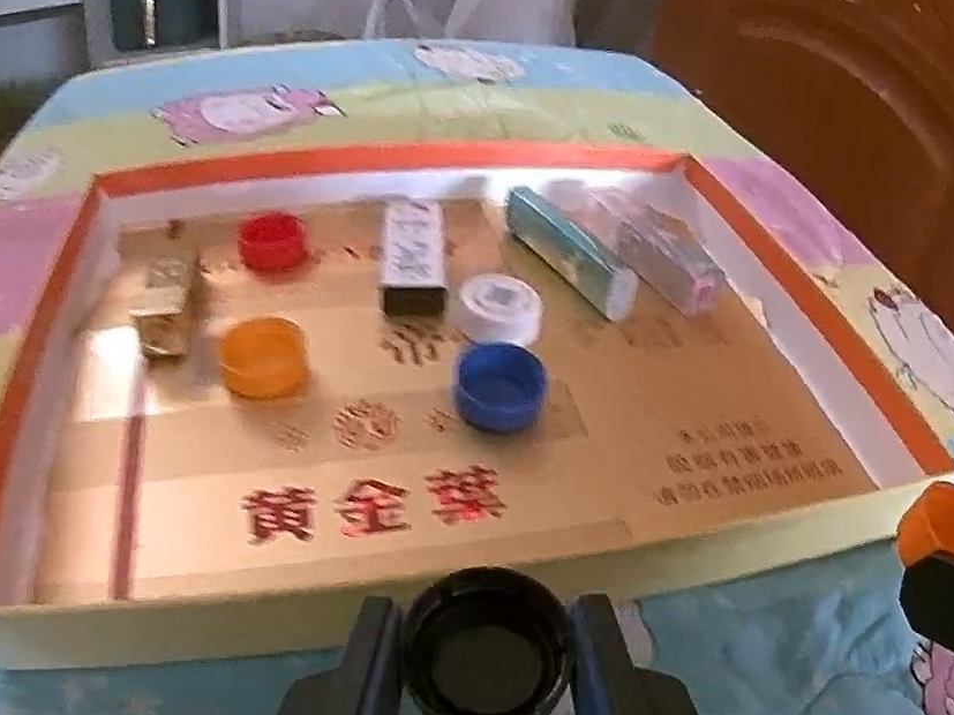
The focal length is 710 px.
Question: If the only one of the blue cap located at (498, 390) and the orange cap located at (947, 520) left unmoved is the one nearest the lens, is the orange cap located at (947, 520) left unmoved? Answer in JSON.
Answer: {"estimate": "yes"}

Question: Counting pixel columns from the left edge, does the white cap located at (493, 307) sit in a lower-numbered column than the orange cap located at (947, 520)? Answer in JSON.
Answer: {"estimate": "yes"}

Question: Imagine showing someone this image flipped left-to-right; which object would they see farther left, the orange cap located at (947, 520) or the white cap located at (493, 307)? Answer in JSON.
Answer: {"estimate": "the orange cap"}

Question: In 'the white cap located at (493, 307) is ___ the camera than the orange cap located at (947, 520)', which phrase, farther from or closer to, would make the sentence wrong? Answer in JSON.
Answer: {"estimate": "closer to"}

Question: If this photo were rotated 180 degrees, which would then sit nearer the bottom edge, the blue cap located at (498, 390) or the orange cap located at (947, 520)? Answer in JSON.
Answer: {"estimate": "the blue cap"}

